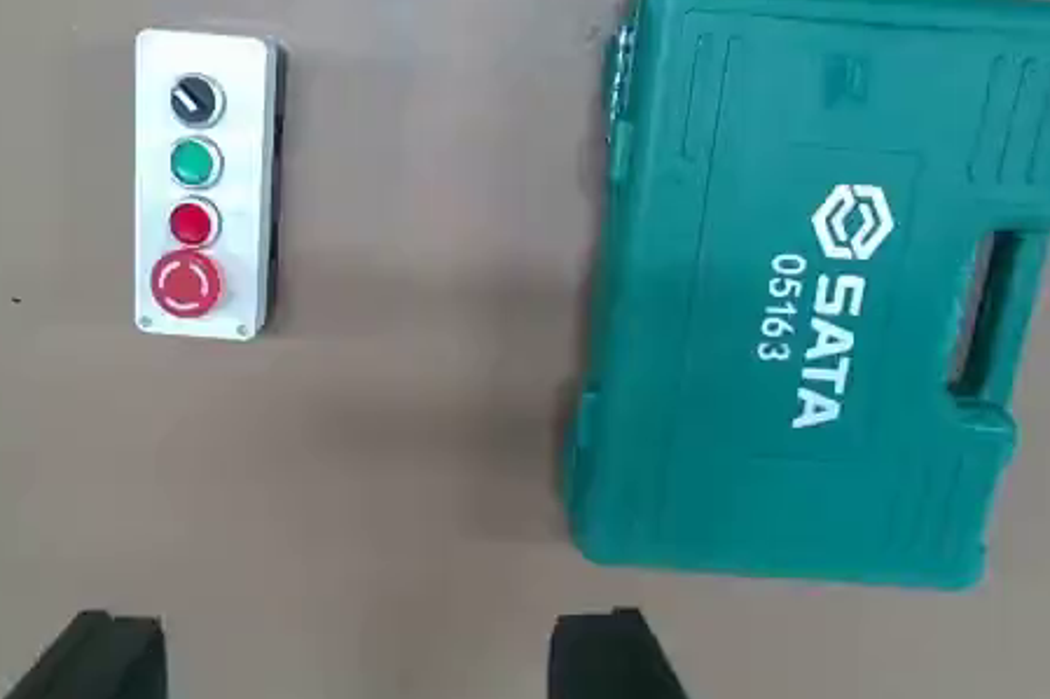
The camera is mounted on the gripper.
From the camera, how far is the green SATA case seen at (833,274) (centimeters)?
50.5 centimeters.
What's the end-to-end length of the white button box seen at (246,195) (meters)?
0.167 meters.
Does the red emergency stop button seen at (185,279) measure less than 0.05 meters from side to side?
Yep.
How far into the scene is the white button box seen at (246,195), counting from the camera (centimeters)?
50.6 centimeters.
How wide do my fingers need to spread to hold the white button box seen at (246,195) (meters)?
0.079 meters.
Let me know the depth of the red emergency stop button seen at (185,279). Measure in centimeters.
50.8 centimeters.
